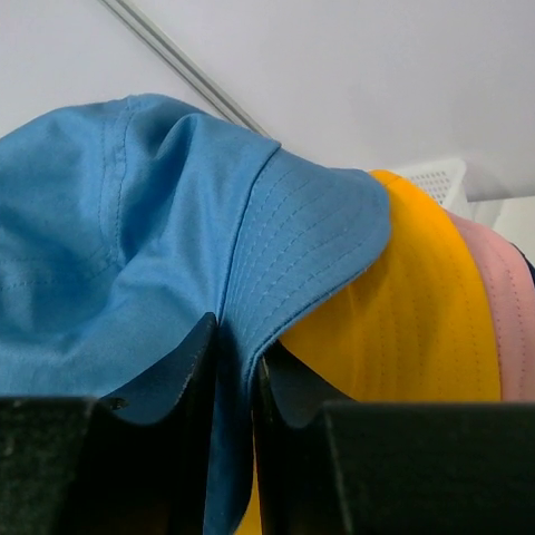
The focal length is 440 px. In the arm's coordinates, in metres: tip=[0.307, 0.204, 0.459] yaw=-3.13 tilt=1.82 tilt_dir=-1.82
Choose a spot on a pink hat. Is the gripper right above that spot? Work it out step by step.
Pink hat: pixel (506, 323)
Spot straight below the gripper: (234, 319)
Gap right in the image ~ 0.064 m
Gap up in the image ~ 0.003 m
Image right, in the arm's axes = (cos(yaw), sin(yaw)) = (cos(-3.13), sin(-3.13)) = (-1.000, -0.012)
Image up, in the arm's axes = (-sin(yaw), cos(yaw)) = (0.012, -1.000)
Move = gap right * image right + gap up * image up = 0.064 * (-1.000, -0.012) + 0.003 * (0.012, -1.000) = (-0.064, -0.004) m
New position = tip + move = (0.307, 0.204) + (-0.064, -0.004) = (0.243, 0.200) m
Distance to move = sqrt((-0.064)**2 + (-0.004)**2) = 0.064 m
Lined up (within 0.02 m)? 0.064 >= 0.02, so no
